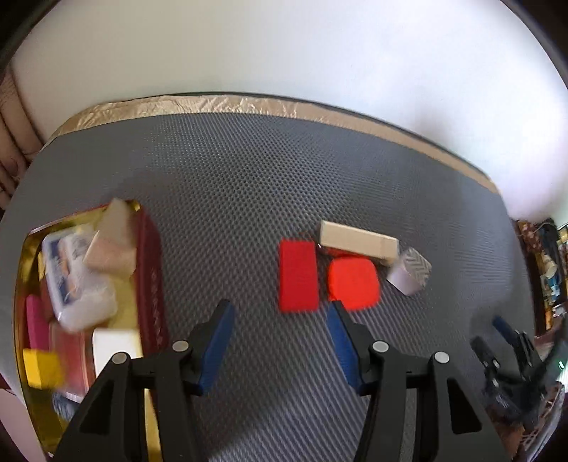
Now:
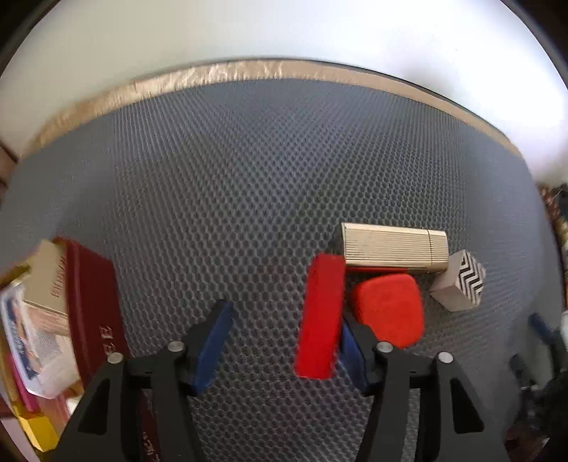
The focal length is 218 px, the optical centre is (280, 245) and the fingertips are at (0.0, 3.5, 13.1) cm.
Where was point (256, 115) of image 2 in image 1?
[272, 145]
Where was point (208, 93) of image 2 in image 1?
[238, 121]
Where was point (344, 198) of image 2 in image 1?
[331, 208]
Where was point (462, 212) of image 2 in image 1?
[425, 226]
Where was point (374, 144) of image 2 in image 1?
[360, 174]
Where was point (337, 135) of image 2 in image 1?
[331, 166]
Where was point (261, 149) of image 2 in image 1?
[275, 168]
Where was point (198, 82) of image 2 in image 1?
[231, 109]
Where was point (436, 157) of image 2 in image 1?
[412, 186]
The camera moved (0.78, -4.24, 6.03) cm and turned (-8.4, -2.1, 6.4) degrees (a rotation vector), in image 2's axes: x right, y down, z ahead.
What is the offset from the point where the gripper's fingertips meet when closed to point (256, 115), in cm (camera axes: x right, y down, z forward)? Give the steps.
In image 1: (272, 145)
Lens distortion: too large to triangulate
Depth ~ 17.6 cm
Right of the camera ~ -2.2 cm
Down from the camera ~ -12.0 cm
From the fingertips = (right, down, depth) - fingertips = (-2.2, -12.0, 17.6) - (0.0, 3.5, 13.1) = (-2.2, -15.5, 4.5) cm
Between the fingers? no
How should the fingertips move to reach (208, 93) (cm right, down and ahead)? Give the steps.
In image 1: (238, 121)
Lens distortion: too large to triangulate
Depth ~ 19.0 cm
Right of the camera ~ -8.0 cm
Down from the camera ~ -16.8 cm
From the fingertips = (right, down, depth) - fingertips = (-8.0, -16.8, 19.0) - (0.0, 3.5, 13.1) = (-8.0, -20.3, 5.9) cm
Between the fingers? no
